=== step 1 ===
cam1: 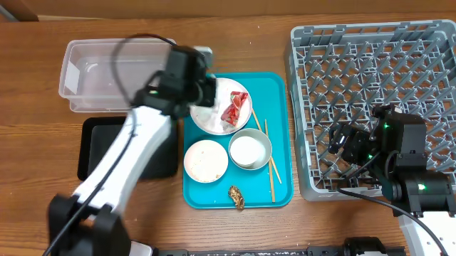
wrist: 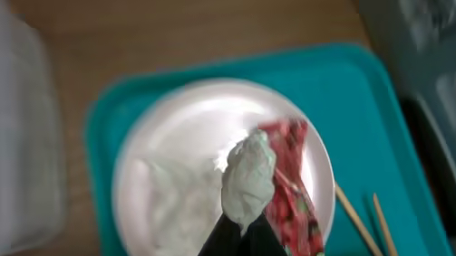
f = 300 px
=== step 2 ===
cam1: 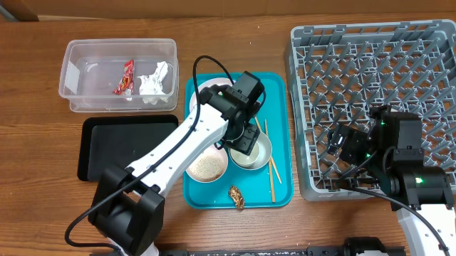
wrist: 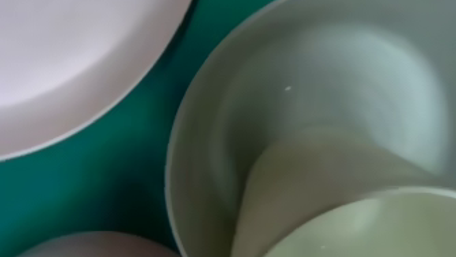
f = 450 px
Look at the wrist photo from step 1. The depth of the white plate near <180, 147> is 26.6 cm.
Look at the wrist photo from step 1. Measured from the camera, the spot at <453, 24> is 24.7 cm away.
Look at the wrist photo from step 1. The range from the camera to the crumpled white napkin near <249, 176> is 9.8 cm.
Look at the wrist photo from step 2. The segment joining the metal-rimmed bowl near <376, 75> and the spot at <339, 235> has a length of 6.3 cm.
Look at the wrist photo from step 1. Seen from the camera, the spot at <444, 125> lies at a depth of 27.5 cm.
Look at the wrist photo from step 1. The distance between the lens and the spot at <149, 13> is 29.8 cm.
